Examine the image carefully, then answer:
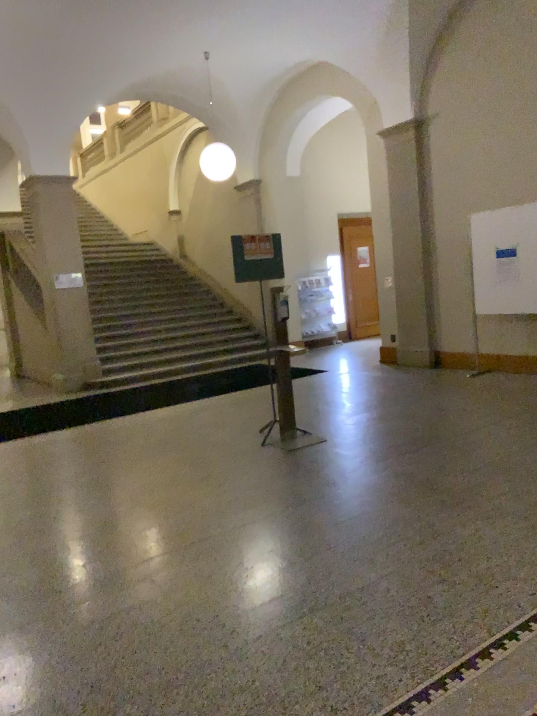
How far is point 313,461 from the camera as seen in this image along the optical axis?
448 centimetres

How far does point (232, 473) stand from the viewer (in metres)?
4.43

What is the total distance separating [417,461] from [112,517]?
210cm

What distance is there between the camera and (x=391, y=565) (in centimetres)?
281

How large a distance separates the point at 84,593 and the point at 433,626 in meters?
1.60

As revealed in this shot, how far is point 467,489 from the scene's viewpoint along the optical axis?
3621 millimetres

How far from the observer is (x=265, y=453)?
483 cm

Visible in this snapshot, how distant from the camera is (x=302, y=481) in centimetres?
410

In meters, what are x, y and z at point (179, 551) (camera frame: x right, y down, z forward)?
(-0.47, 1.07, 3.18)

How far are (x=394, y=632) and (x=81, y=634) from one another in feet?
4.17

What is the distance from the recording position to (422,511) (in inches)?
133

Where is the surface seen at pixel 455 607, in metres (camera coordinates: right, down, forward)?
(0.76, 1.03, 2.41)

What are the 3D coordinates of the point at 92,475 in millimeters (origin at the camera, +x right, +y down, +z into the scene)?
(-1376, 986, 4695)

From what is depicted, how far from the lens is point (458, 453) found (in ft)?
14.0

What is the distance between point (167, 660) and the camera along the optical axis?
88.1 inches

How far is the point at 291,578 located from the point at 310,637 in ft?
1.57

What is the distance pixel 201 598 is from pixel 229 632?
12.4 inches
